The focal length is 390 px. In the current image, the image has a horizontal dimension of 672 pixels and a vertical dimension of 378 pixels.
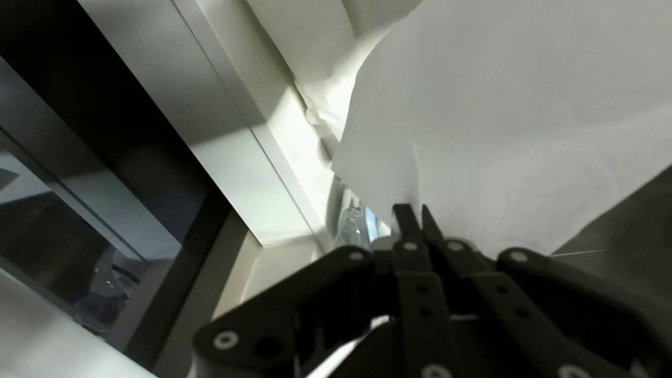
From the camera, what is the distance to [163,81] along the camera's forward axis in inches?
14.76

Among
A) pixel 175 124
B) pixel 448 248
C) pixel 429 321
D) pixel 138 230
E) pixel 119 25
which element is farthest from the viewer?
pixel 138 230

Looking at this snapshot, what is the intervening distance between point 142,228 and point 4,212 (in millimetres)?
258

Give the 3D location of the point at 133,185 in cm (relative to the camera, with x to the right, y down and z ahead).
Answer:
(-26.3, -0.6, 49.2)

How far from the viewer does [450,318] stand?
8.9cm

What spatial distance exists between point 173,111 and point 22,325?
9.07 inches

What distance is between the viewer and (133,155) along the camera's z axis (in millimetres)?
482

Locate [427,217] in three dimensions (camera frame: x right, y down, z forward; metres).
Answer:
(0.035, 0.011, 0.153)

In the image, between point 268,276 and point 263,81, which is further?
point 268,276

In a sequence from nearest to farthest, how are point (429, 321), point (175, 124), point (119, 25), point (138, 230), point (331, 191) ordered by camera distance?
point (429, 321) < point (119, 25) < point (175, 124) < point (331, 191) < point (138, 230)

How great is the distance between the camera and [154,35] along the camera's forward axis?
345 millimetres

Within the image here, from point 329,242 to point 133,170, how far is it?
26.5 cm

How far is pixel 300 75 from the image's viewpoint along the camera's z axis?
41.5 centimetres

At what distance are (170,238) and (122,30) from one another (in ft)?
0.922

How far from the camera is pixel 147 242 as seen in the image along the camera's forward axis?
21.46 inches

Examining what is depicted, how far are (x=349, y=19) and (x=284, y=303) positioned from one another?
353 mm

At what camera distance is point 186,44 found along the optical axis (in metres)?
0.346

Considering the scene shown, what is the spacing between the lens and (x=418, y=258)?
12.1 centimetres

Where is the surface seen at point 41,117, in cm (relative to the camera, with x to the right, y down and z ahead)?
(-33.6, -8.2, 43.6)

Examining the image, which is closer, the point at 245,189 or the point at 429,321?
the point at 429,321

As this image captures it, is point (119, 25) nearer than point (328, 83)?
Yes

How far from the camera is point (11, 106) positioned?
43.2cm

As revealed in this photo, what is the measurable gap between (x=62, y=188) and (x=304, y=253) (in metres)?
0.344
